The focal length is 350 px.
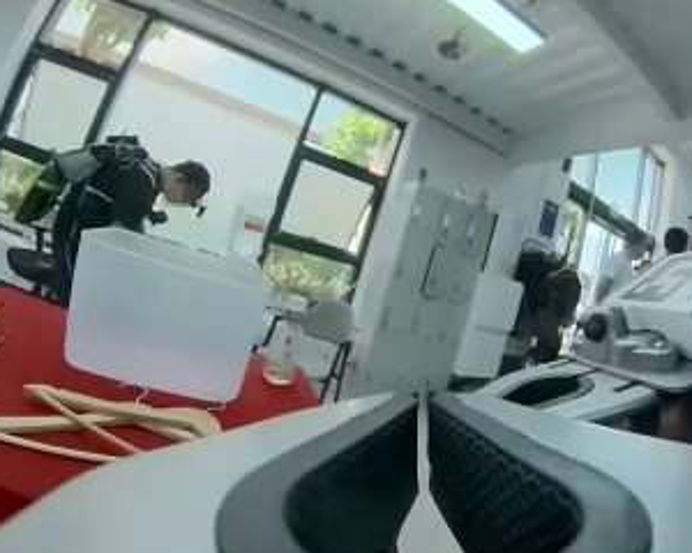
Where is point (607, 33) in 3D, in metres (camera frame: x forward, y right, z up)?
(1.292, 1.431, 1.361)

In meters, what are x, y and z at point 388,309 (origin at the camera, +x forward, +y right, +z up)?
(2.931, 0.350, -0.285)

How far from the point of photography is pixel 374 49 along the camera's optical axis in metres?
2.76

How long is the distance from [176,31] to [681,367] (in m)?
3.93

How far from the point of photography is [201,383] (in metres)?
0.67

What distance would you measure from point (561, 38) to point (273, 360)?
2567 millimetres

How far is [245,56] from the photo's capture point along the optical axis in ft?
9.67

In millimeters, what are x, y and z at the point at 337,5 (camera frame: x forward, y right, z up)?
(2298, -164, 2128)

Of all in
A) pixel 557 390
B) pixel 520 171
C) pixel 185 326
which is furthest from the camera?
pixel 520 171

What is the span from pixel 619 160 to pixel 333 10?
4503mm

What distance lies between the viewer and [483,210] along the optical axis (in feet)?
9.97

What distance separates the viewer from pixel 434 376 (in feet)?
10.36

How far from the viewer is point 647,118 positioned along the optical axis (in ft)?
6.15

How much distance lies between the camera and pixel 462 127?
322.1 cm

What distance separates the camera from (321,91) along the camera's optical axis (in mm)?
3164

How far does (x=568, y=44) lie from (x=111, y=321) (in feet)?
9.20

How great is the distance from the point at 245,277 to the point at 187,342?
265 millimetres

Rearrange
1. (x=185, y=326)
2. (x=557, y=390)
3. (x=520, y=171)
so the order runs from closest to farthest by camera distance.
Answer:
(x=557, y=390), (x=185, y=326), (x=520, y=171)

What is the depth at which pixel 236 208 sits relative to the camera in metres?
2.59

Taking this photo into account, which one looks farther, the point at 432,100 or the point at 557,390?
the point at 432,100

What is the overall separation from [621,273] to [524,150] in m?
1.74

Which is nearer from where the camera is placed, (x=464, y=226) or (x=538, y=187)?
(x=464, y=226)

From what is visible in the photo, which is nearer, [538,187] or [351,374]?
[351,374]
